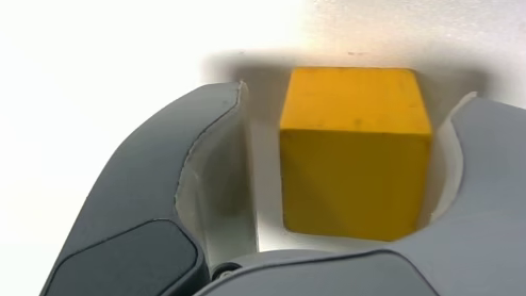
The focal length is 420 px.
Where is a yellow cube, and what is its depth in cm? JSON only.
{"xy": [355, 148], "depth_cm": 11.0}
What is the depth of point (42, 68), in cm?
16.8
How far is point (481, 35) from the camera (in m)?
0.127
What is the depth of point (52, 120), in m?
0.182
